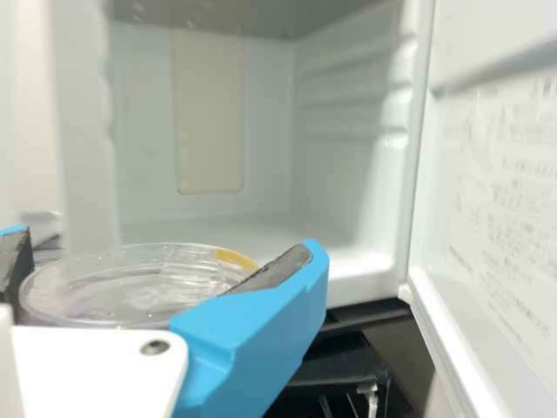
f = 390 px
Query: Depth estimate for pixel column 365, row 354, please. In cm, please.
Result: 37.8 centimetres
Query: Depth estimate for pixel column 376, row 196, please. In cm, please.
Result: 42.9 centimetres
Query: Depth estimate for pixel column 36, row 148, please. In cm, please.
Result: 66.7 centimetres
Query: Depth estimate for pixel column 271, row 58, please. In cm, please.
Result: 56.7 centimetres
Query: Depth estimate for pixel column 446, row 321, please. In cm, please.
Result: 29.2 centimetres
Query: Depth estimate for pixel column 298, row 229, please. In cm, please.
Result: 53.7 centimetres
